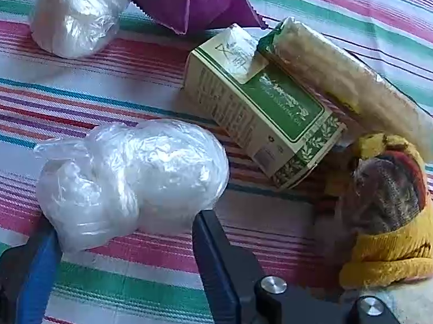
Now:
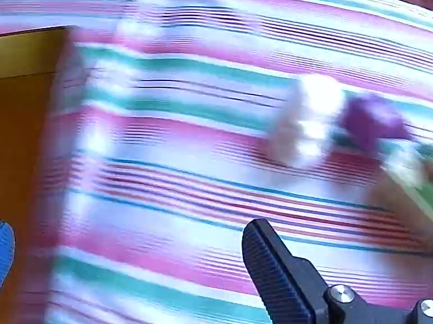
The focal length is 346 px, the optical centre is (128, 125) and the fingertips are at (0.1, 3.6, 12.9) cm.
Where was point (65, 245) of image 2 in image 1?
out of view
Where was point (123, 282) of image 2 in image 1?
out of view
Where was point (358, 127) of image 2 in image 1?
[164, 3]
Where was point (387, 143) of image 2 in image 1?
[218, 31]
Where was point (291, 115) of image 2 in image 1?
out of view
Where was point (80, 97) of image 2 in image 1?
out of view
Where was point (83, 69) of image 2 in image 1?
out of view
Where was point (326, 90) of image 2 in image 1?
out of view
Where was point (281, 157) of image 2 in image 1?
[47, 42]
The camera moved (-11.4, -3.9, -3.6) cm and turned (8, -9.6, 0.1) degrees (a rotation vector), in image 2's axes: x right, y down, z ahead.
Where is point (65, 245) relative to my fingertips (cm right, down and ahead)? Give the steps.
Match in image 1: out of view, so can't triangulate
Depth: about 21.5 cm
Right of the camera: about -4.1 cm
Down from the camera: about 7.9 cm
From the fingertips = (right, down, depth) - fingertips = (-4.1, 7.9, 21.5) - (0.1, 3.6, 12.9) = (-4.2, 4.3, 8.6) cm
Is that point where the fingertips would close? no
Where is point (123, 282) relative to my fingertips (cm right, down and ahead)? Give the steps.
Match in image 1: out of view, so can't triangulate
Depth: about 19.3 cm
Right of the camera: about -0.3 cm
Down from the camera: about 9.4 cm
From the fingertips = (right, down, depth) - fingertips = (-0.3, 9.4, 19.3) - (0.1, 3.6, 12.9) = (-0.4, 5.8, 6.4) cm
Is that point where the fingertips would close? no
